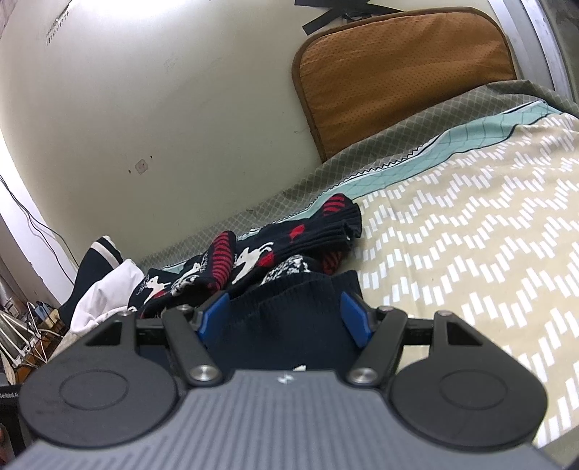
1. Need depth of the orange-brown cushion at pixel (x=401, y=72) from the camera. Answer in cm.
I'd estimate 29.2cm.
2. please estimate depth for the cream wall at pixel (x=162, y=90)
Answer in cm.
About 37.9cm from the camera.
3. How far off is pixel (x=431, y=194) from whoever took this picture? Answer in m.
That's 0.272m.
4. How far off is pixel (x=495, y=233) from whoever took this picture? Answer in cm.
About 16.9cm from the camera.
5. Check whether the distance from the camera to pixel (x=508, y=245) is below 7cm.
No
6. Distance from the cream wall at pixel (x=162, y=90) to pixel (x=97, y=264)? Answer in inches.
Somewhere around 12.8in.
